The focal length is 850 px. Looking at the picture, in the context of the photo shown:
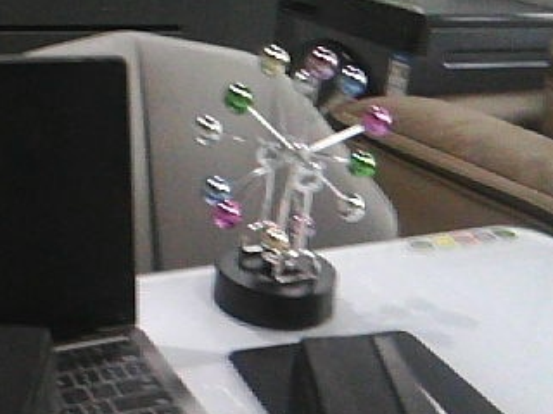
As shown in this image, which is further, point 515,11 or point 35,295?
point 515,11

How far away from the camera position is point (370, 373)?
10.4 cm

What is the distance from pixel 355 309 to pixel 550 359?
155 millimetres

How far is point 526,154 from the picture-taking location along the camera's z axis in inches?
57.92

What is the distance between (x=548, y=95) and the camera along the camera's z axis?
170.5 centimetres

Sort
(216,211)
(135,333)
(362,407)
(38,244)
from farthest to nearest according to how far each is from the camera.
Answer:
(216,211)
(135,333)
(38,244)
(362,407)

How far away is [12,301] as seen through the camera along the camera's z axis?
0.588 meters

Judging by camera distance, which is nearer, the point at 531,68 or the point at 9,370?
the point at 9,370

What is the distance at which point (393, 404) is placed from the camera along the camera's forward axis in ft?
0.322

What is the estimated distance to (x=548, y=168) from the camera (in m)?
1.425

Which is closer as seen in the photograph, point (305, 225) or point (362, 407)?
point (362, 407)

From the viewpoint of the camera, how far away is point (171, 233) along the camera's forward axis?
949mm

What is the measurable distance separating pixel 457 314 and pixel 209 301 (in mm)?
213

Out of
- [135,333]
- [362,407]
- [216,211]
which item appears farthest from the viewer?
[216,211]

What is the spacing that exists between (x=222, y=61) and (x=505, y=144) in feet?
2.341

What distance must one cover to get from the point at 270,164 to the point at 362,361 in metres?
0.598

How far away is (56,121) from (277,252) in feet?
0.738

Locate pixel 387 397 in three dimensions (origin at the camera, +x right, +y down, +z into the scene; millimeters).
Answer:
(12, 22, 99)

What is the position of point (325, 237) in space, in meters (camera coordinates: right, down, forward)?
(0.053, 0.033, 0.936)

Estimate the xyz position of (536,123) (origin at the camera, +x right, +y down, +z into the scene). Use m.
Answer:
(0.528, -0.173, 1.817)

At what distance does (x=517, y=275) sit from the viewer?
85.3cm

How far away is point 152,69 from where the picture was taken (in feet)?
3.093

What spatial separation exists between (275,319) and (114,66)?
24.3 cm
